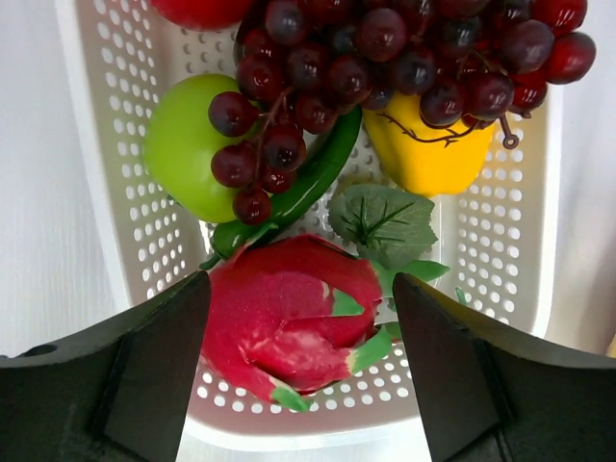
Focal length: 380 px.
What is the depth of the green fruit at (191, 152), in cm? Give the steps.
Actual span: about 7.0 cm
Endpoints: (186, 208), (199, 75)
Span in the image = sqrt((199 - 186)^2 + (208 - 75)^2) = 134 px
Distance = focal length * actual span / span in the image = 380 * 7.0 / 134 = 19.9 cm
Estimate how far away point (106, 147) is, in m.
0.185
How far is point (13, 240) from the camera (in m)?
0.262
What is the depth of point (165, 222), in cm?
23.8
